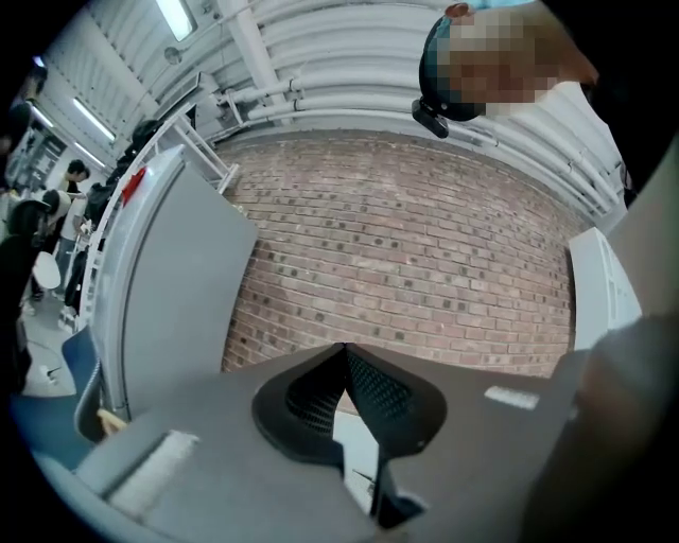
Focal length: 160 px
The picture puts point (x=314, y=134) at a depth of 104.7 cm.
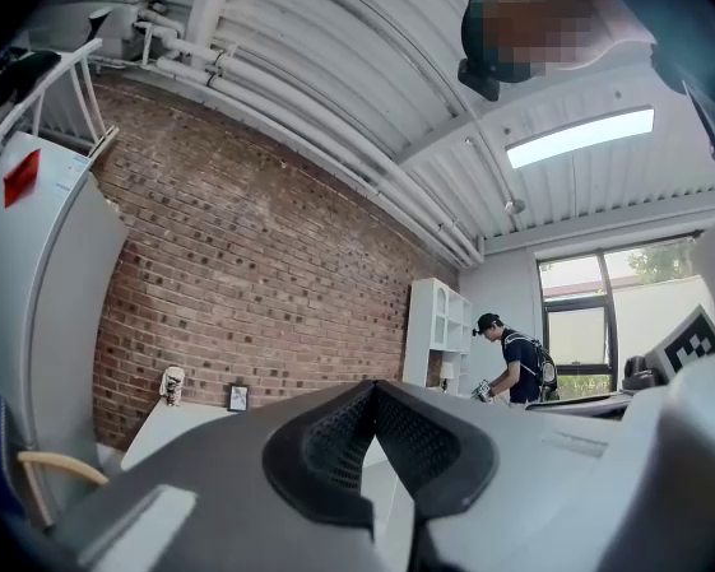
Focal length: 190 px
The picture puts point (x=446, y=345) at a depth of 174.5 cm.
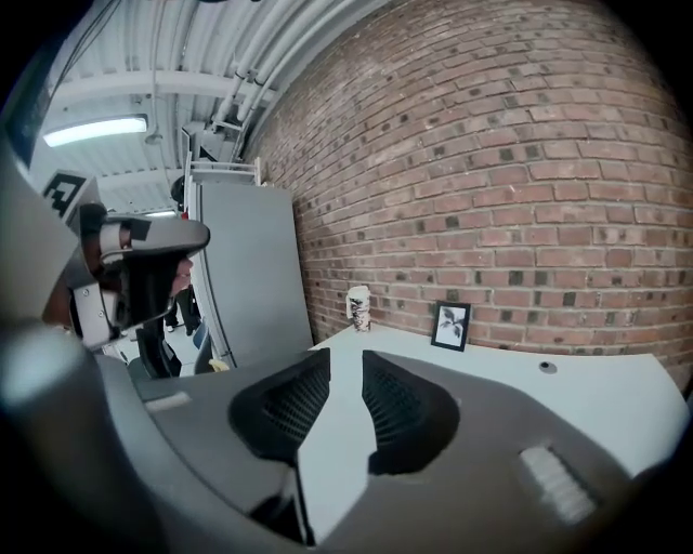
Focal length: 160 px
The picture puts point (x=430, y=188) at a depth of 44.7 cm.
